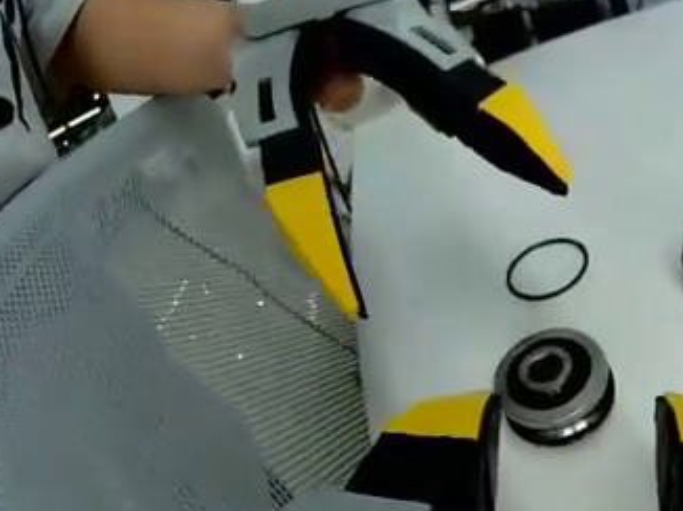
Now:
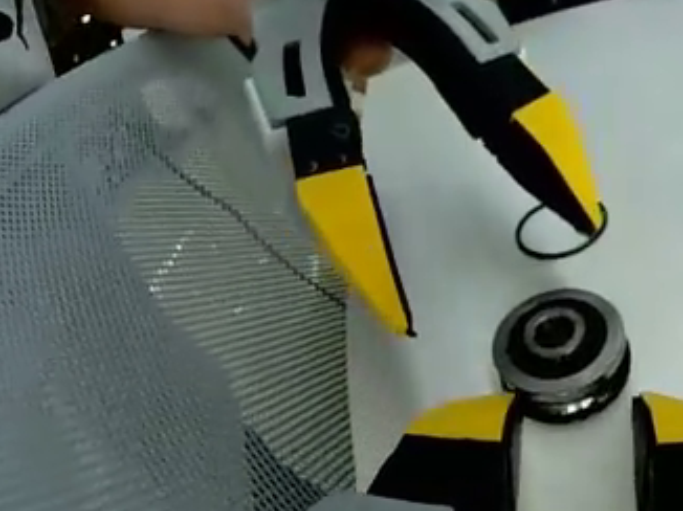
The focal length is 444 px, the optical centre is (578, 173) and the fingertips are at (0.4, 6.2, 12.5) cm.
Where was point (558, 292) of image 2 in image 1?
[547, 332]
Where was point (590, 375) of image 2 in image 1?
[579, 403]
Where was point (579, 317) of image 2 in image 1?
[566, 354]
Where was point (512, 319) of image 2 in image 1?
[508, 360]
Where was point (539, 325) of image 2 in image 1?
[532, 364]
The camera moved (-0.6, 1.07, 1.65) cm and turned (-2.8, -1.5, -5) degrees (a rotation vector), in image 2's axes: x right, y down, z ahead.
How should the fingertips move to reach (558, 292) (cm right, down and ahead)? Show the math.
Match in image 1: (547, 332)
Lens distortion: too large to triangulate
Depth: about 14.4 cm
Right of the camera = (x - centre x) * depth / focal length = (558 - 578) * 14.4 / 444 = -0.6 cm
Down from the camera = (y - centre y) * depth / focal length = (292 - 173) * 14.4 / 444 = 3.9 cm
Offset = (right, down, depth) - fingertips = (-0.6, 3.9, 14.4) - (0.4, 6.2, 12.5) = (-1.0, -2.3, 1.9) cm
Is that point where the fingertips would close? no
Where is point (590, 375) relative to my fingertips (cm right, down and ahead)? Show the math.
Match in image 1: (579, 403)
Lens distortion: too large to triangulate
Depth: about 11.7 cm
Right of the camera: about 0.3 cm
Down from the camera: about 5.7 cm
Offset = (right, down, depth) - fingertips = (0.3, 5.7, 11.7) - (0.4, 6.2, 12.5) = (-0.1, -0.5, -0.8) cm
Is that point where the fingertips would close? yes
